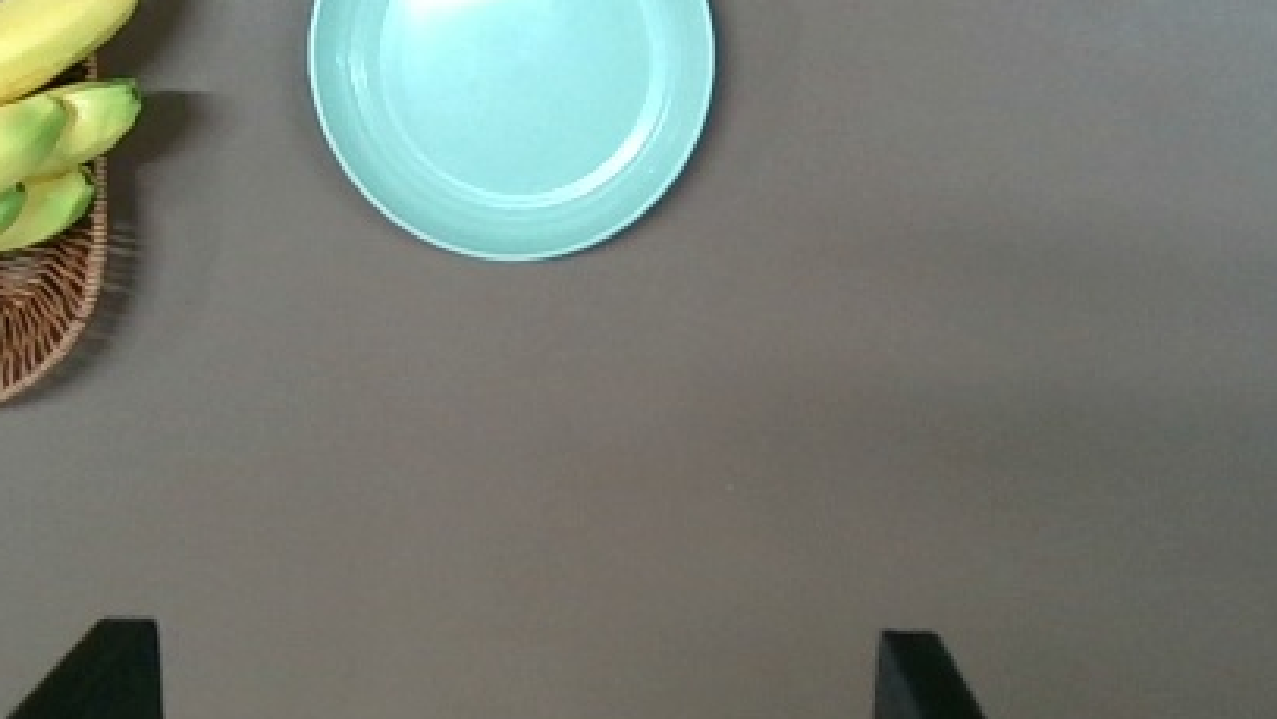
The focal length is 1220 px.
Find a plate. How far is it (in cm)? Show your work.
Location: (512, 20)
Opposite edges: (312, 54), (713, 54)
Apparent span = 713 - 312 = 401 px
Actual span ≈ 19.6 cm
Depth = focal length · actual span / apparent span = 1220 · 19.6 / 401 = 59.6 cm
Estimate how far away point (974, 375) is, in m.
0.632
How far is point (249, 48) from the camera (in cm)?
61.9
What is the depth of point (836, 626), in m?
0.658
